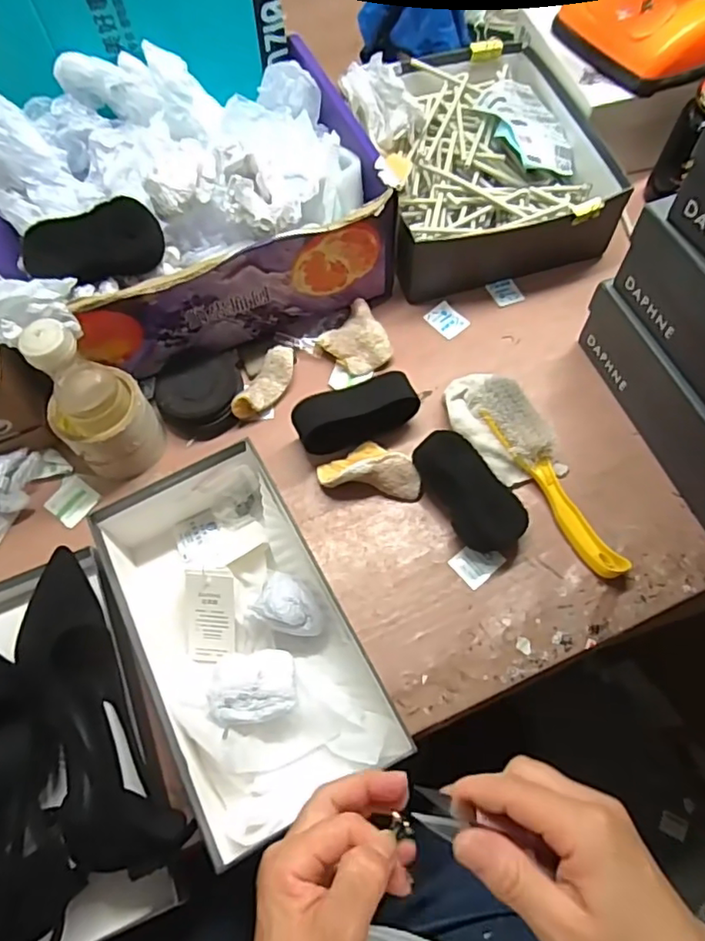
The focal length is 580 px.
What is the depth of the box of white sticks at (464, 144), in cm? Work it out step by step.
Edge pixels: (514, 43), (514, 279)
Real span parallel to the image plane ≈ 29.0 cm
Span in the image = 279 − 43 = 236 px
Distance from the camera = focal length × real span / span in the image = 580 × 29.0 / 236 = 71.3 cm
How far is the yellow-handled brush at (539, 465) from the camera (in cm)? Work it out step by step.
Edge pixels: (482, 381), (626, 575)
Real span parallel to the image plane ≈ 23.7 cm
Span in the image = √((626 − 482)² + (575 − 381)²) = 242 px
Distance from the camera = focal length × real span / span in the image = 580 × 23.7 / 242 = 56.8 cm
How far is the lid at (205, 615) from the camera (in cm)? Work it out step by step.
Edge pixels: (116, 500), (282, 832)
Real span parallel to the image plane ≈ 32.0 cm
Span in the image = √((282 − 116)² + (832 − 500)²) = 371 px
Distance from the camera = focal length × real span / span in the image = 580 × 32.0 / 371 = 50.0 cm
